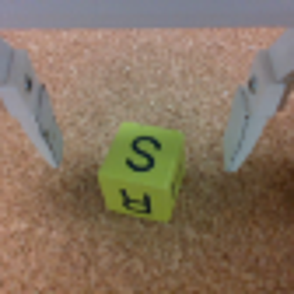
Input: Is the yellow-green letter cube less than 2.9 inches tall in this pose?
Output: Yes
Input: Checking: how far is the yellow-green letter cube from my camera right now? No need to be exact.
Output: 7 inches
